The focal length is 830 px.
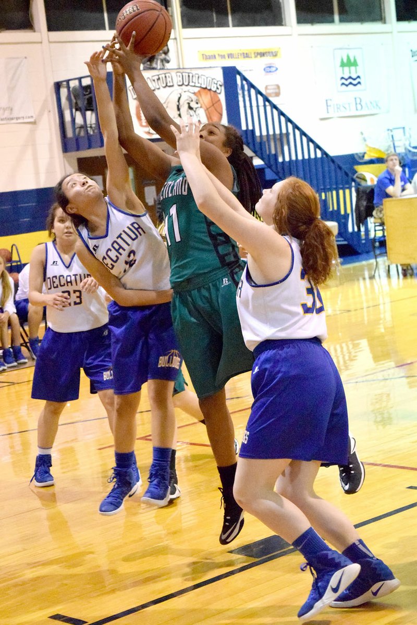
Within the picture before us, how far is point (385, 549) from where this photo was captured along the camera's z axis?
308 centimetres

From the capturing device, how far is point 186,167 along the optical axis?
2.70m

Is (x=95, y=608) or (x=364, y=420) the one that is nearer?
(x=95, y=608)

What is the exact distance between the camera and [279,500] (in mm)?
2574

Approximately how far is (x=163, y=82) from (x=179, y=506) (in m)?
10.5

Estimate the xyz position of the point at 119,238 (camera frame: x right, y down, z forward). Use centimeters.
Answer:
(-41, -34, 384)

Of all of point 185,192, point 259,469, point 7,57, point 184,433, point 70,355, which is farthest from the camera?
point 7,57

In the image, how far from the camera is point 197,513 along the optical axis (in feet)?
12.7

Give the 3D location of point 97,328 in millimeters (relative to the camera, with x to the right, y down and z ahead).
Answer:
(-626, 88, 4688)

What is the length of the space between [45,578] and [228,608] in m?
0.88

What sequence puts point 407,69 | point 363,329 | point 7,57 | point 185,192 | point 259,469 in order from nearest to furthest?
1. point 259,469
2. point 185,192
3. point 363,329
4. point 7,57
5. point 407,69

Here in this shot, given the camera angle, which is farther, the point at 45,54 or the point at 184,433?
the point at 45,54

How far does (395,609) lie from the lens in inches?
102

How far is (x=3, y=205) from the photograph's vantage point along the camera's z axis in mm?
13031

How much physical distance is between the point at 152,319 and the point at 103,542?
1.04m

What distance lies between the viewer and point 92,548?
11.7 ft

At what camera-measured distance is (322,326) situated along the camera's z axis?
2678 millimetres

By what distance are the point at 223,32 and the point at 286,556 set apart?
1429cm

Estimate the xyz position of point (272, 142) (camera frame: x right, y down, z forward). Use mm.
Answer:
(1249, -3308, 16094)

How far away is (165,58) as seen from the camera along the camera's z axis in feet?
49.6

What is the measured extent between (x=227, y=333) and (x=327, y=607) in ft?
3.49

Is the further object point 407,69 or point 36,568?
point 407,69

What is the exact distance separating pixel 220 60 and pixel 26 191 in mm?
5049
